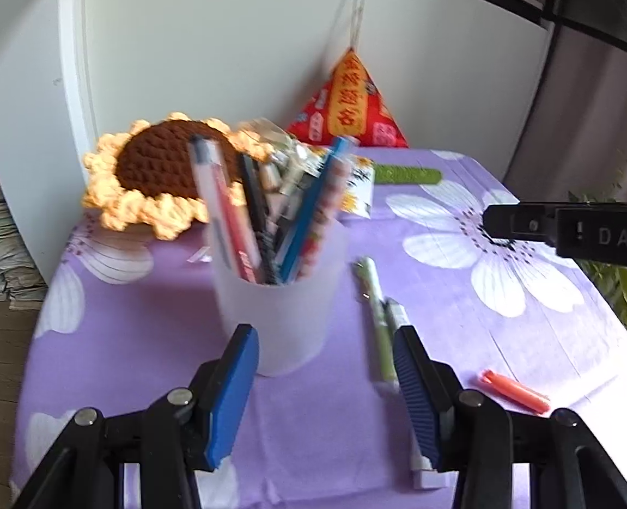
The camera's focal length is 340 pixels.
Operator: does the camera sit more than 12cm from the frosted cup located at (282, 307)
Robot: yes
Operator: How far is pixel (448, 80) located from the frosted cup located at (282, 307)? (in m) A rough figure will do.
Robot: Around 0.71m, point to point.
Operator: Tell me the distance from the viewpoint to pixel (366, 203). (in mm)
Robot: The camera is 334mm from pixel (366, 203).
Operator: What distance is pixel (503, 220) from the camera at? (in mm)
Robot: Depth: 153mm.
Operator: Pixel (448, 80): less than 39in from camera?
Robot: yes
